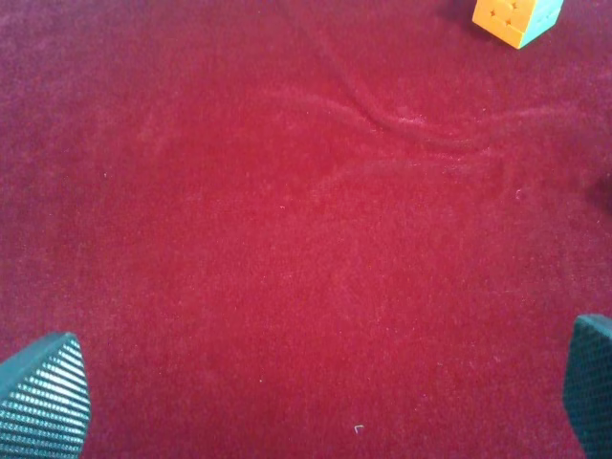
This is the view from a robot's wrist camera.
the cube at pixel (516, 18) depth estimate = 0.542 m.
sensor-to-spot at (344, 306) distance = 0.399 m.
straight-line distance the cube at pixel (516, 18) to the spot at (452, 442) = 0.389 m.
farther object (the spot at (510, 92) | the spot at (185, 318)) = The spot at (510, 92).
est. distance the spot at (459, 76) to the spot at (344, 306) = 0.258 m.
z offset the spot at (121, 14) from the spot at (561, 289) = 0.161 m.
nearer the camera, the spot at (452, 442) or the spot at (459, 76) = The spot at (452, 442).
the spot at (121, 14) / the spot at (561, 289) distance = 0.465 m.
